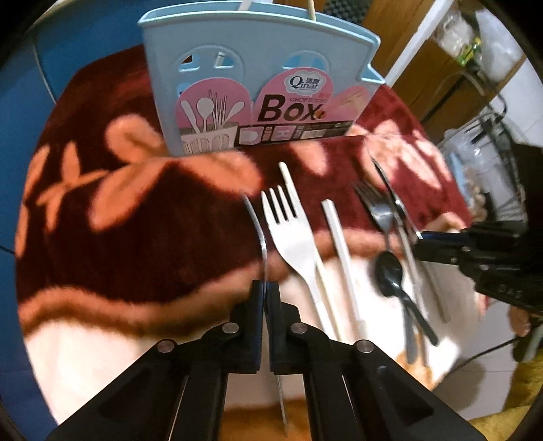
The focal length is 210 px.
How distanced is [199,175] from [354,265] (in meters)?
0.13

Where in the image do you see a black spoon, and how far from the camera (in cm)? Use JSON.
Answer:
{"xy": [390, 275], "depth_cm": 13.2}

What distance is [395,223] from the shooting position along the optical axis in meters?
0.16

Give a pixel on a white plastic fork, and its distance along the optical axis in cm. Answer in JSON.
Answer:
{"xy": [288, 231], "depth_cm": 13.4}

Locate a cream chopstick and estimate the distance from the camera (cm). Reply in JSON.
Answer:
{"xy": [288, 179], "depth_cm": 14.7}

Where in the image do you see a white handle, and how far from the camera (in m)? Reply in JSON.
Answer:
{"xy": [339, 244], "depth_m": 0.138}

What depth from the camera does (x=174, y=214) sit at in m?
0.13

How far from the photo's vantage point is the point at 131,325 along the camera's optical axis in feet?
0.33

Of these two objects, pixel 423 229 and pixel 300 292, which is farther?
pixel 423 229

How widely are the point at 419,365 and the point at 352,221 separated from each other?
15.2 cm

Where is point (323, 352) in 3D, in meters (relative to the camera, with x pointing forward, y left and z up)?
(0.065, -0.020, -0.044)

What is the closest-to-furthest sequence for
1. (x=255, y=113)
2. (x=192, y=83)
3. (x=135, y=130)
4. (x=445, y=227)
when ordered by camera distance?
(x=192, y=83), (x=255, y=113), (x=135, y=130), (x=445, y=227)

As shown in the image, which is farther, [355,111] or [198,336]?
[355,111]

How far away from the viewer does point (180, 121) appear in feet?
0.38

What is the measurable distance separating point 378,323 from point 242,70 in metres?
0.19

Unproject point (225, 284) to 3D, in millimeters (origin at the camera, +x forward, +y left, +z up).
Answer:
(122, 25, -32)

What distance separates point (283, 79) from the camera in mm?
105

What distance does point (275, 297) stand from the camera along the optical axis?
103mm

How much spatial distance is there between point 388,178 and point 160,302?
0.726ft

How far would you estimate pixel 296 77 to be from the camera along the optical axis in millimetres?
105

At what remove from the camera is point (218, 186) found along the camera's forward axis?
14.1 cm

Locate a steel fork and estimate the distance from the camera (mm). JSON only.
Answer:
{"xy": [373, 207], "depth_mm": 153}
